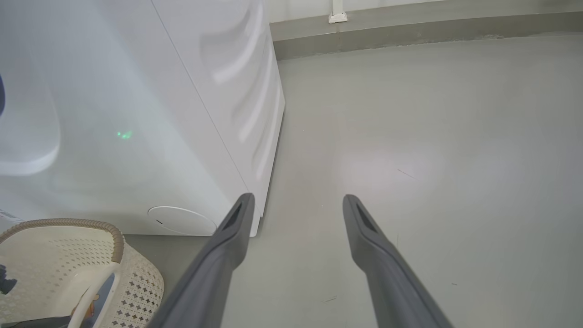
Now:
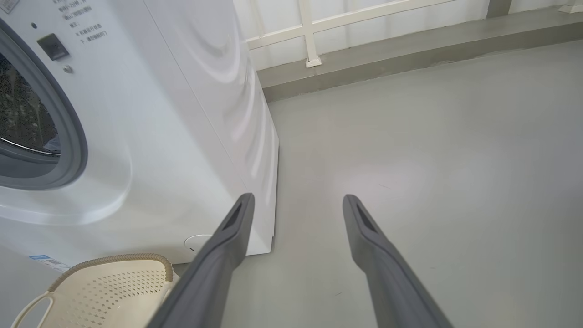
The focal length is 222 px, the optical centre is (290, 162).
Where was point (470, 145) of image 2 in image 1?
[519, 137]
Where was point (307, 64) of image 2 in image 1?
[330, 19]
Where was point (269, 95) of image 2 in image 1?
[281, 51]
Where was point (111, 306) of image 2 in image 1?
[67, 272]
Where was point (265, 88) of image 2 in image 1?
[276, 42]
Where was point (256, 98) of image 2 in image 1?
[260, 42]
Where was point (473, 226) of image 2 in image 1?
[516, 240]
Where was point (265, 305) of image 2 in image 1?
[241, 301]
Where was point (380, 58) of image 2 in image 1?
[419, 20]
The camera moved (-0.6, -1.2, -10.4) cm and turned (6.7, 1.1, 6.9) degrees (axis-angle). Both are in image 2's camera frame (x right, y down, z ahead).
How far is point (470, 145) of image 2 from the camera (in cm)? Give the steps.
Match in image 1: (519, 137)
Lens distortion: too large to triangulate
Estimated depth ≈ 54.6 cm
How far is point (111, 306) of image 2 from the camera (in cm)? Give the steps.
Match in image 1: (67, 272)
Lens distortion: too large to triangulate
Estimated depth ≈ 45.8 cm
